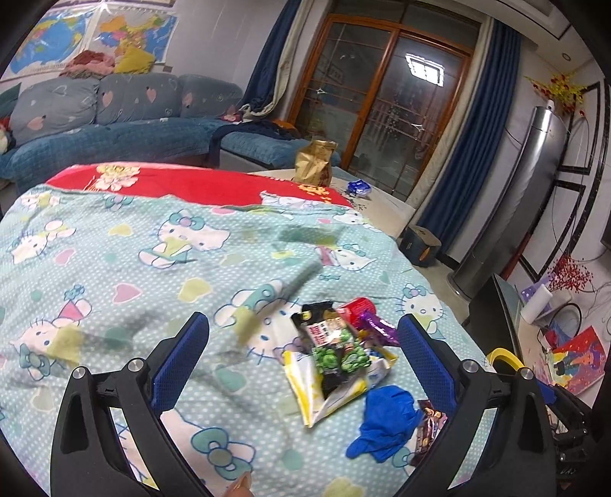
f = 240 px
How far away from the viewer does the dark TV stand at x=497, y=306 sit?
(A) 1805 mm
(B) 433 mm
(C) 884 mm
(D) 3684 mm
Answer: C
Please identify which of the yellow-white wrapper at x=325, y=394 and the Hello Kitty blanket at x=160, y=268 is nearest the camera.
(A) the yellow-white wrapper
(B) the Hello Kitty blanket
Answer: A
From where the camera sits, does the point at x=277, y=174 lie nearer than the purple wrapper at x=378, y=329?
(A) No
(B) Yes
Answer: A
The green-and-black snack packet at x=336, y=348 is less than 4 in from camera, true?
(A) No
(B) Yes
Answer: A
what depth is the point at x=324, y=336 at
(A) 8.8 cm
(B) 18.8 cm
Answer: B
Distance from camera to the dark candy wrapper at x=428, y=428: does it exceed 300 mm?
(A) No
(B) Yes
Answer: A
